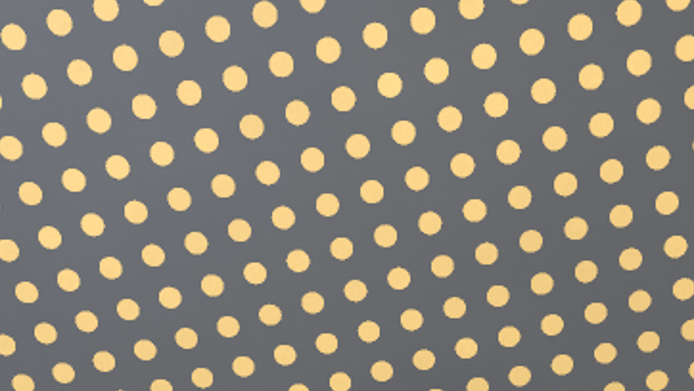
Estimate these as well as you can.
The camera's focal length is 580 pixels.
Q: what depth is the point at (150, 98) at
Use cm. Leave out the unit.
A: 13.1
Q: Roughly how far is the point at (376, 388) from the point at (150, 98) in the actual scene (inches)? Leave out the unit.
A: 3.2
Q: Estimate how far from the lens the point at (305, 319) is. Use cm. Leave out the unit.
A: 13.4
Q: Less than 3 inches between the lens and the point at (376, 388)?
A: nope
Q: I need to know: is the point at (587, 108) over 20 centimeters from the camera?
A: nope
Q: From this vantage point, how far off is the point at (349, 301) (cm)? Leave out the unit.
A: 13.2
